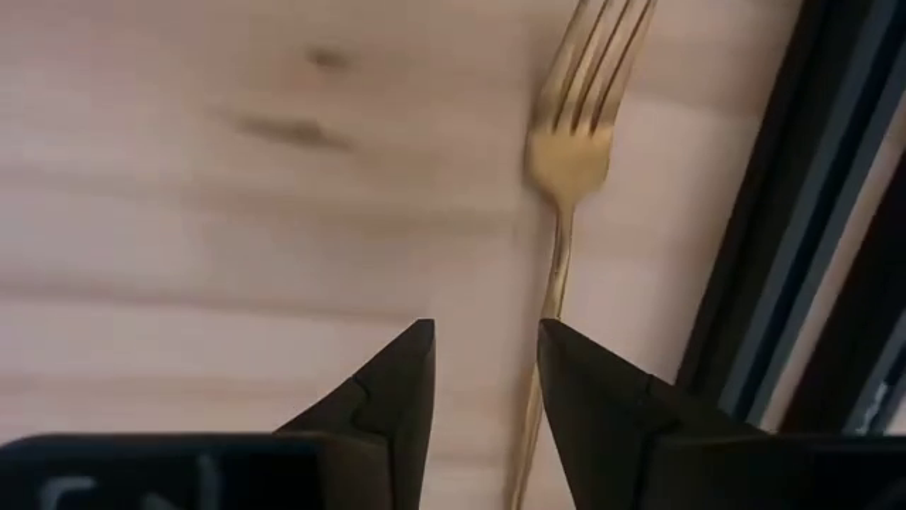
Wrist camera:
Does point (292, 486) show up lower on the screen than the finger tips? yes
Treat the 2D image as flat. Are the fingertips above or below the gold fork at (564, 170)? below
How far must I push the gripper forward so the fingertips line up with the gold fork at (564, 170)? about 3.8 centimetres
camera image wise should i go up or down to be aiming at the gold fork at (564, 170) up
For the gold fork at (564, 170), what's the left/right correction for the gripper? right 2.3 centimetres
